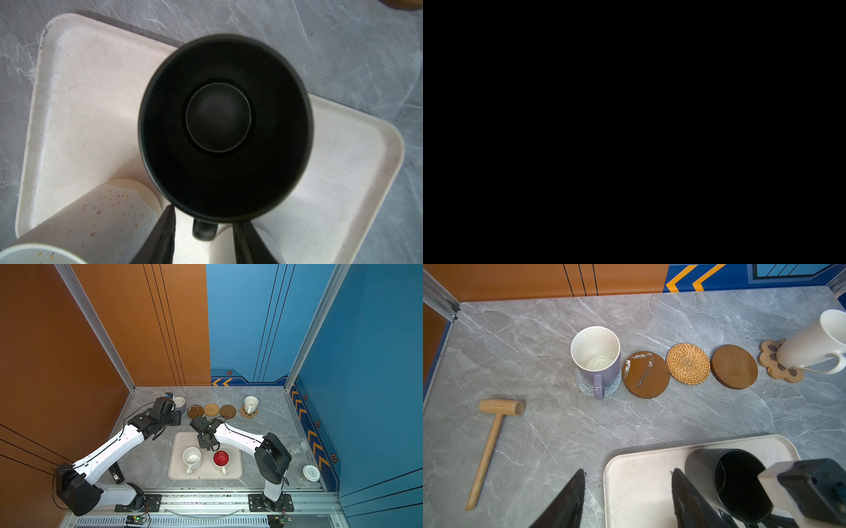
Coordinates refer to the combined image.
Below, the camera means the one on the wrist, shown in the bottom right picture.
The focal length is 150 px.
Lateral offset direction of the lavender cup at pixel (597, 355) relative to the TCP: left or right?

Left, no doubt.

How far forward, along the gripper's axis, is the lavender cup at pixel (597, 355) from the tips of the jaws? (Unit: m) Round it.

That'd be 0.28 metres.

